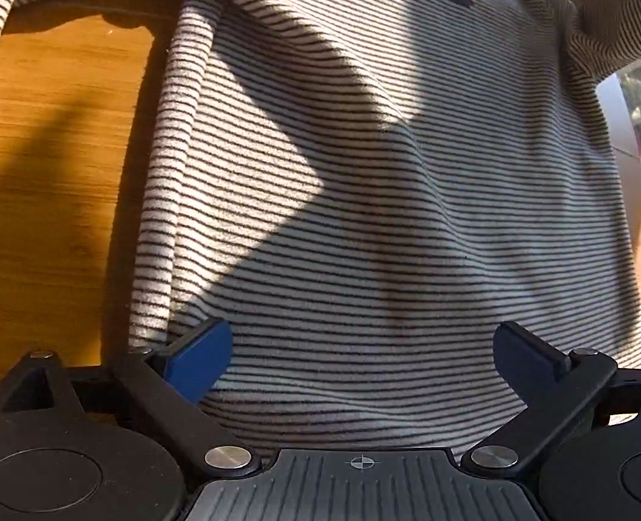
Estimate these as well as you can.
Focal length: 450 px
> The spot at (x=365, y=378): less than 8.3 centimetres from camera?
no
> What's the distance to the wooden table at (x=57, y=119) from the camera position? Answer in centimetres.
15.4 centimetres
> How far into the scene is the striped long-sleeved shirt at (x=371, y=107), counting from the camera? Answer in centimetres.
18.6 centimetres
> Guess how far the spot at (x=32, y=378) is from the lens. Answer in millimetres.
85 millimetres
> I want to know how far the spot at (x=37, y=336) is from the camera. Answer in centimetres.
14.0 centimetres
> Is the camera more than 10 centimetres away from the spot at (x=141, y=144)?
yes
